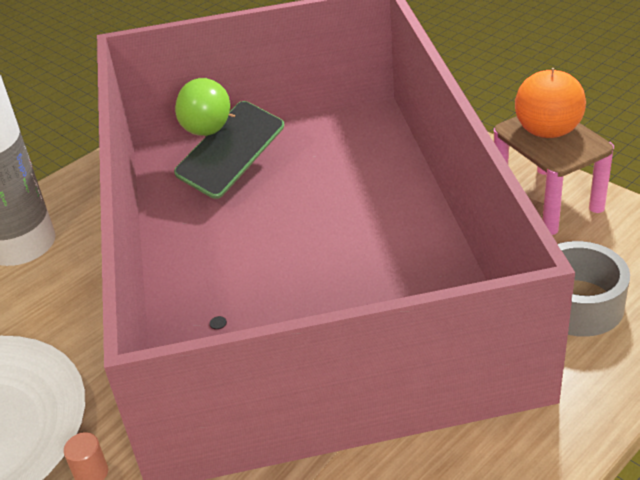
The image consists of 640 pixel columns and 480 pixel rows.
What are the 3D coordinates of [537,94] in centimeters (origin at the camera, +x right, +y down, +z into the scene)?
(24.3, -16.2, 104.0)

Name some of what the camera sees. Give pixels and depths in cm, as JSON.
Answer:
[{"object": "phone", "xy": [229, 150], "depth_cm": 119.0}]

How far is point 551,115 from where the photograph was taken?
3.401 ft

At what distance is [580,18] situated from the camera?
9.610 feet

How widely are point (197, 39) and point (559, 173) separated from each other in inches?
20.00

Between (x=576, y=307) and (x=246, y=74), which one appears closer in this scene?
(x=576, y=307)

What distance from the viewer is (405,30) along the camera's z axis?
119.3 cm

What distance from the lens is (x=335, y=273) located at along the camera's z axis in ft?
3.500

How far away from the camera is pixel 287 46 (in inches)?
49.70

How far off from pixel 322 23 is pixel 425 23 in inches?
71.65

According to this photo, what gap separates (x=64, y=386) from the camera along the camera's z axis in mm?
950

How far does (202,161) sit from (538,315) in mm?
524

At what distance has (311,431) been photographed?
2.801 ft

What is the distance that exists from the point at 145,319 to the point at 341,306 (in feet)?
0.709

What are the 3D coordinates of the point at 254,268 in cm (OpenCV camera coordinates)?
(-7.6, 3.3, 108.6)

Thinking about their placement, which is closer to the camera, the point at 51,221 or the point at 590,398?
the point at 590,398

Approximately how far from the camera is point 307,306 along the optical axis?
1029mm
